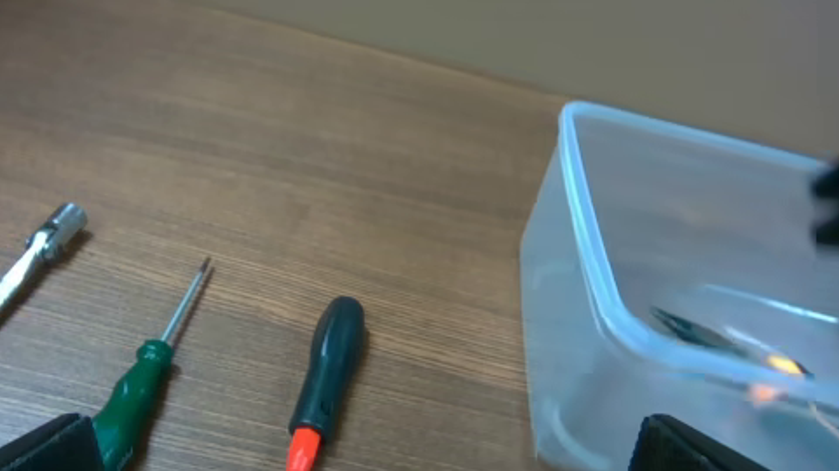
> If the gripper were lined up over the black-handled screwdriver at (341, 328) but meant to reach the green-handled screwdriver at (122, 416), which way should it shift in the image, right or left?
left
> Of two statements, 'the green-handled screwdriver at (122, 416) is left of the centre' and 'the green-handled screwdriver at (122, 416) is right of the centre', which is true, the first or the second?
the first
